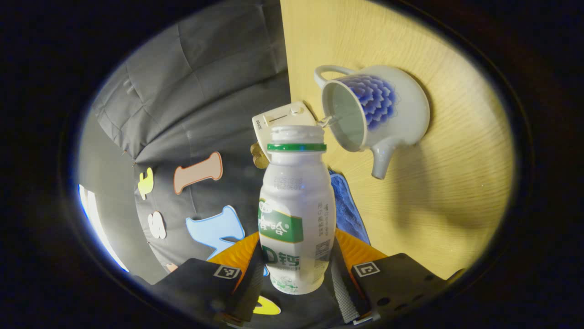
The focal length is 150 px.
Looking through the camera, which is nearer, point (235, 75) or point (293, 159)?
point (293, 159)

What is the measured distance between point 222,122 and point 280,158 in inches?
26.65

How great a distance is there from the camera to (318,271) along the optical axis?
9.6 cm

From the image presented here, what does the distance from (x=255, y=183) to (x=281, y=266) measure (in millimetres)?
486

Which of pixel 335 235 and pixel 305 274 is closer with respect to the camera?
pixel 305 274

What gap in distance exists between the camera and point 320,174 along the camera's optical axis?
89 mm

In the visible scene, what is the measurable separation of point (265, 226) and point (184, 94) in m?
0.746

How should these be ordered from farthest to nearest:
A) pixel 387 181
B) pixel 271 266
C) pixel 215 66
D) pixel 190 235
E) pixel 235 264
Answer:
pixel 190 235
pixel 215 66
pixel 387 181
pixel 271 266
pixel 235 264

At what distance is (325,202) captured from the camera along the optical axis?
8.8 cm

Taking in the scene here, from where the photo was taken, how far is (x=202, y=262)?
0.065m

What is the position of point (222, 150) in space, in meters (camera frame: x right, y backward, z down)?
(-0.307, -0.599, -0.086)

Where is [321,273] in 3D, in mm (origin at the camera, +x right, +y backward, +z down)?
(28, -100, 111)

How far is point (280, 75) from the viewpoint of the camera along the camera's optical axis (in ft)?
1.948

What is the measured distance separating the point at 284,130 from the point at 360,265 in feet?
0.354

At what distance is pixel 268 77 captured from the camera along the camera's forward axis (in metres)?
0.585

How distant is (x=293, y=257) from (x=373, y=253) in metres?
0.060

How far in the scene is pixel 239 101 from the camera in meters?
0.621

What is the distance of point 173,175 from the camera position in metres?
0.590

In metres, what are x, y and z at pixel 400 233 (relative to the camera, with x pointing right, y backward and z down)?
(0.202, -0.185, 0.137)

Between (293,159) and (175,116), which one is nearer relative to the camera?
(293,159)

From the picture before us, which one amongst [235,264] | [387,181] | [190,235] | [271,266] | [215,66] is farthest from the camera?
[190,235]

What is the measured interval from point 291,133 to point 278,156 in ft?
0.057

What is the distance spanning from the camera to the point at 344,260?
0.078 meters
